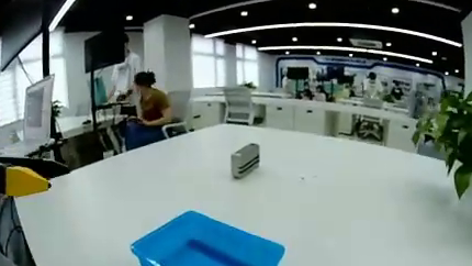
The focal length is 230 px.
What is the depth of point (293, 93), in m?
5.377
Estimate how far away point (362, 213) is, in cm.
41.9
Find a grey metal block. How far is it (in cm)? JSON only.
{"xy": [245, 159], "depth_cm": 60.5}
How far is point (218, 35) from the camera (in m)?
5.059
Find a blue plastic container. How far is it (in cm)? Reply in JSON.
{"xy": [206, 264], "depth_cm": 31.0}
